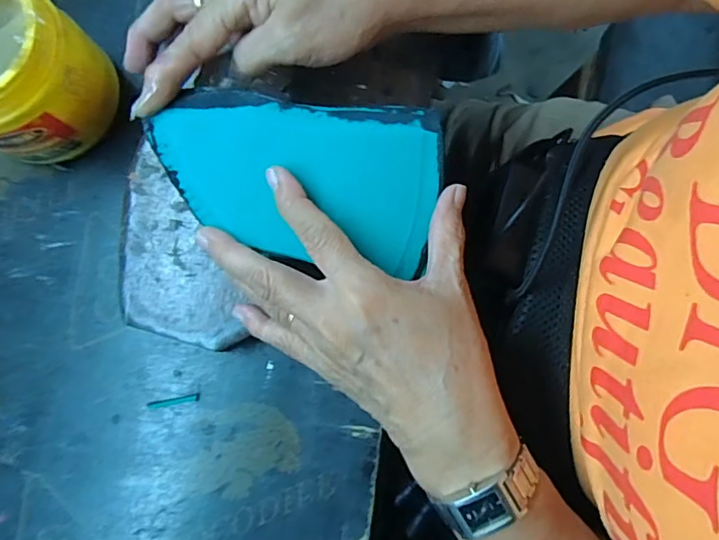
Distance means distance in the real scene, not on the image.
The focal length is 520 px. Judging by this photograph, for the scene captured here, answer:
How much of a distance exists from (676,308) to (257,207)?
0.683 feet

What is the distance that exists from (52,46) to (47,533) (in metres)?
0.286

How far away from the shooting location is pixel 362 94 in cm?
34.0

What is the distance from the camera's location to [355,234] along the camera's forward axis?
0.276 metres

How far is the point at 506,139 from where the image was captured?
1.599ft

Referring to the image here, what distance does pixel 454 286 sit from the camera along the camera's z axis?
0.859ft

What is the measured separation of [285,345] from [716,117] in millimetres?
233

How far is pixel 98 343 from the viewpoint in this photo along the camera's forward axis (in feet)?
1.173

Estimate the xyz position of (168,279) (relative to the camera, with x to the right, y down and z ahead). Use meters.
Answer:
(-0.117, 0.005, 0.338)

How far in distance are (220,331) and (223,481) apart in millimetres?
92

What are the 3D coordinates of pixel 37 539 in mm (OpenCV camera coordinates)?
(-190, 160, 343)

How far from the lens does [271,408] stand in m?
0.340

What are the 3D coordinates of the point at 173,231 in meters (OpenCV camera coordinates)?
(-0.116, -0.025, 0.342)

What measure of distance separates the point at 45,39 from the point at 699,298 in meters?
0.357

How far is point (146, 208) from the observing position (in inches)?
13.61

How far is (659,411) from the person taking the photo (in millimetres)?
202

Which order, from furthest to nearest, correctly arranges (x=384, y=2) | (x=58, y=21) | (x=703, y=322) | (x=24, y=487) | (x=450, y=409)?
1. (x=24, y=487)
2. (x=58, y=21)
3. (x=384, y=2)
4. (x=450, y=409)
5. (x=703, y=322)

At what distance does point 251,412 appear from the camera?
13.38 inches

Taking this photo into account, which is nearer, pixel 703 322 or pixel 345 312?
pixel 703 322

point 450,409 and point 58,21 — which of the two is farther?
point 58,21

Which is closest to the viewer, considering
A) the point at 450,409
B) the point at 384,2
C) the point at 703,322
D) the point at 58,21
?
the point at 703,322

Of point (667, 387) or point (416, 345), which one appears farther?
point (416, 345)

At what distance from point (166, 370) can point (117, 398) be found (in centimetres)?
3.4
